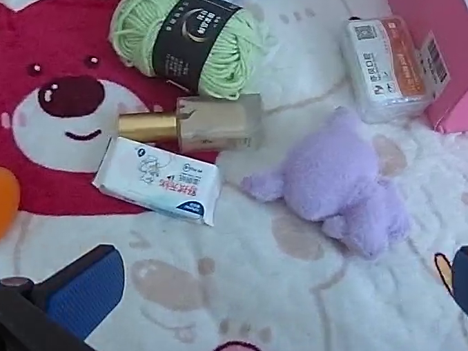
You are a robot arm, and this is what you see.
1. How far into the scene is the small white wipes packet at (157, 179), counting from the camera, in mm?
358 mm
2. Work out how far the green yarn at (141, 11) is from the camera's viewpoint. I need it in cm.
36.9 cm
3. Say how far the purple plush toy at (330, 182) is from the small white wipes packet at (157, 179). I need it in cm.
12.2 cm
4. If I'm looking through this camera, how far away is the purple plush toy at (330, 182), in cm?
35.7 cm
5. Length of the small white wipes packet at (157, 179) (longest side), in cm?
8.7 cm
